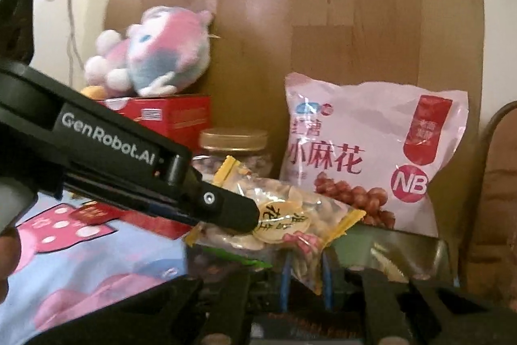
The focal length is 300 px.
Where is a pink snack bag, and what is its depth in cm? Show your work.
Location: (369, 146)
Edge pixels: (288, 144), (445, 163)
Apparent size = √((445 − 288)² + (163 − 144)²) = 158 px
Actual size ≈ 18.8 cm
Distance from the camera = focal length × actual size ÷ apparent size = 300 × 18.8 ÷ 158 = 35.7 cm
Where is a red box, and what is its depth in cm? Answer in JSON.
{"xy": [179, 117], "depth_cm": 35.6}
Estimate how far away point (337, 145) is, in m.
0.332
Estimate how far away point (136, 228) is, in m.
0.390
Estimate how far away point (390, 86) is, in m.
0.346
